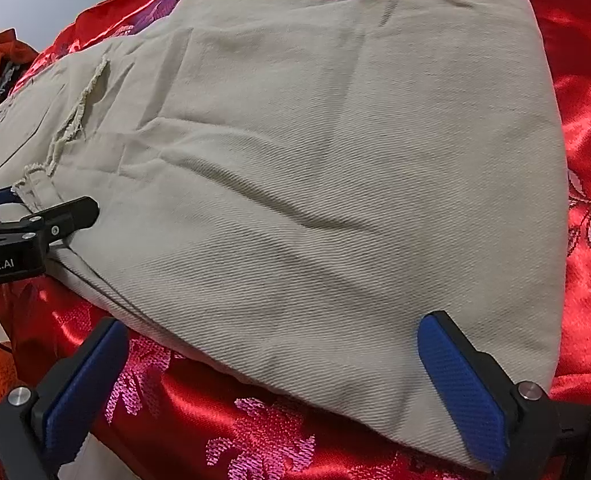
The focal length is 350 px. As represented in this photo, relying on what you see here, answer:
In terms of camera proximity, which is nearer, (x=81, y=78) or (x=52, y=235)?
(x=52, y=235)

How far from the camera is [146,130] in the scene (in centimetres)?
18.6

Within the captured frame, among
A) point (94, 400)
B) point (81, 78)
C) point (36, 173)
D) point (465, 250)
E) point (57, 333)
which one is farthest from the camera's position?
point (81, 78)

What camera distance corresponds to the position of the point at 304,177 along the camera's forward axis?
13.2cm

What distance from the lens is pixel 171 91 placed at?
202 millimetres

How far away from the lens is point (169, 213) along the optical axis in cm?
14.1

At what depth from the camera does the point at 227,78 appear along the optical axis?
7.47 inches

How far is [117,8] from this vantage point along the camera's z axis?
0.416 meters

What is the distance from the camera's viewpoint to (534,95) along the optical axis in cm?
11.6

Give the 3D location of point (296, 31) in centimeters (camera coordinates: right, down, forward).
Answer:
(0.3, -12.1, 18.0)

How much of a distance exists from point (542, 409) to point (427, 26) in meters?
0.163

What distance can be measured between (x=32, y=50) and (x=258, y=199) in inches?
77.53

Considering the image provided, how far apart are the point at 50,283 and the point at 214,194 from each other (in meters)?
0.104

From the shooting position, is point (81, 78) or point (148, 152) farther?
point (81, 78)

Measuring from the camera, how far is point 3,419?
1.88 inches

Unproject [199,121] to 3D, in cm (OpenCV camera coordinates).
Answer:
(-5.0, -6.3, 17.4)

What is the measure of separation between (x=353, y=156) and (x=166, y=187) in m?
0.084

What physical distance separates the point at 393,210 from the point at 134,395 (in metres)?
0.114

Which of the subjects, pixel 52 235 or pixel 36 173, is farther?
pixel 36 173

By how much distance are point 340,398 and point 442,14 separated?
0.170 meters

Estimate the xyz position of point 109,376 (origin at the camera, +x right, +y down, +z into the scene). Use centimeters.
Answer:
(-5.2, 4.0, 8.5)

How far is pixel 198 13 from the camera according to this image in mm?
235

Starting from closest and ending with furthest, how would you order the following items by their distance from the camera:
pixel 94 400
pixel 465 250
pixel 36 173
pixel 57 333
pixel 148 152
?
pixel 94 400, pixel 465 250, pixel 57 333, pixel 148 152, pixel 36 173
